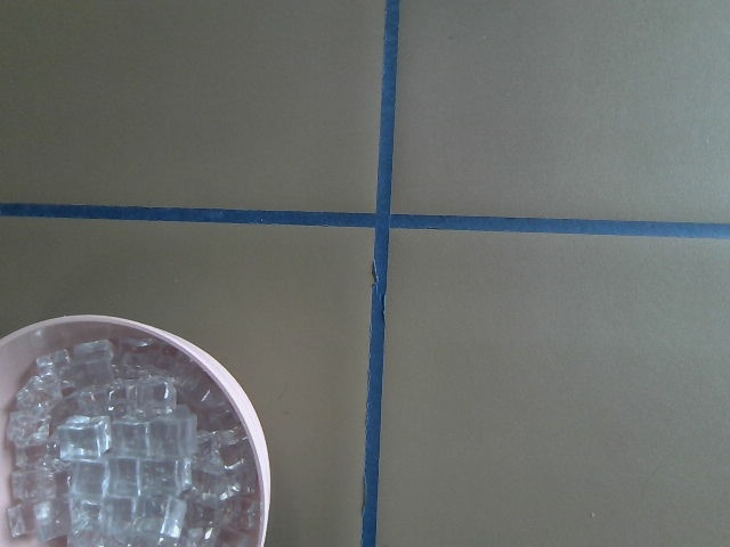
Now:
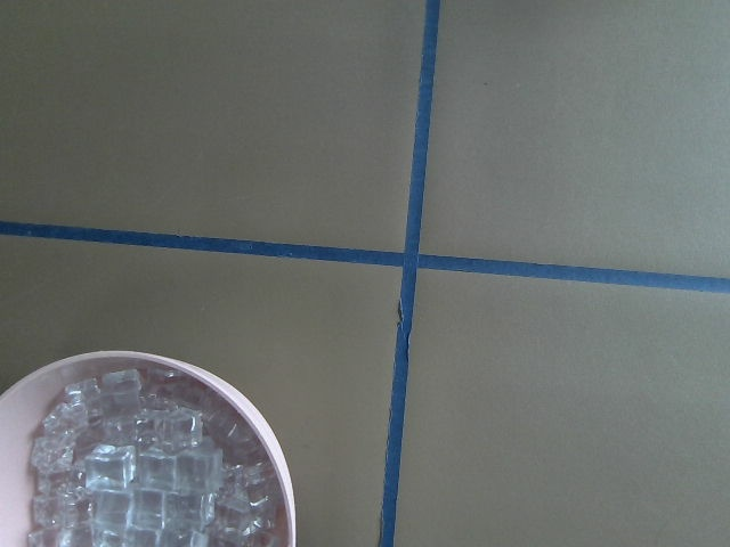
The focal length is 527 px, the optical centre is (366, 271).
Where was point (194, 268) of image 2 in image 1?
[165, 239]
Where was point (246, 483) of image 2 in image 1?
[220, 445]
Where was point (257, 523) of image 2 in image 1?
[235, 488]
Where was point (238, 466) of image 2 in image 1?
[214, 432]
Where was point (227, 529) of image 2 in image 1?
[204, 494]
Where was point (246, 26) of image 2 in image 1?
out of view
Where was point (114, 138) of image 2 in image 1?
[80, 113]
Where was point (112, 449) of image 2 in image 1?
[86, 419]
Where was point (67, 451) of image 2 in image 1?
[43, 425]
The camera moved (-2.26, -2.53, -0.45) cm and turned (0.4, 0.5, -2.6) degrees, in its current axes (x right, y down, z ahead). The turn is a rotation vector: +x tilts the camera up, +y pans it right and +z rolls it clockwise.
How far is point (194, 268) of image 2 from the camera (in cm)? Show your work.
Match in image 1: (165, 239)
Lens distortion: small
With the camera's turn undone = (165, 239) rotated by (-0.4, -0.5, 2.6) degrees = (161, 233)
Disparity in y = 233 - 268 = -35 px
Pixels from centre = 233 - 271 = -38 px
Depth = (focal length · move down - pixels from centre · move ahead) / disparity = (527 · (-2.53) - (-38) · (-0.45)) / (-35) = (-1333.31 - 17.1) / (-35) = -1350.41 / (-35) = 38.6 cm
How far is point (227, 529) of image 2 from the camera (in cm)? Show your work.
Match in image 1: (204, 494)
Lens distortion: small
With the camera's turn undone = (204, 494) rotated by (-0.4, -0.5, 2.6) degrees = (188, 491)
Disparity in x = 188 - 227 = -39 px
Pixels from centre = 188 - 366 = -178 px
Depth = (focal length · move right - pixels from centre · move ahead) / disparity = (527 · (-2.26) - (-178) · (-0.45)) / (-39) = (-1191.02 - 80.1) / (-39) = -1271.12 / (-39) = 32.6 cm
